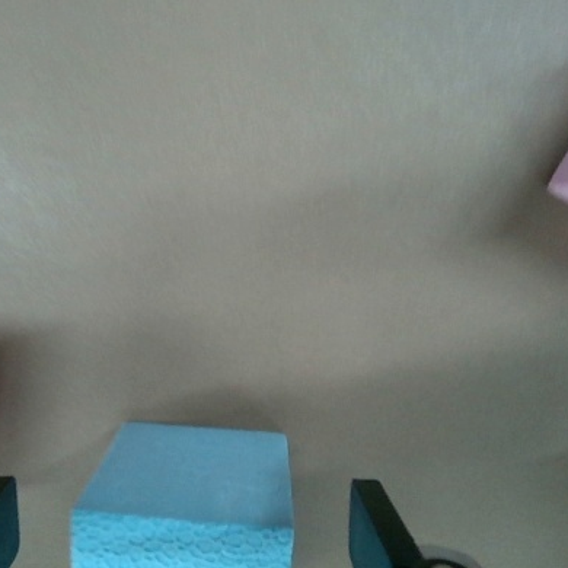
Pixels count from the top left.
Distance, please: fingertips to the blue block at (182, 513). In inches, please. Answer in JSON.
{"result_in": 0.6}
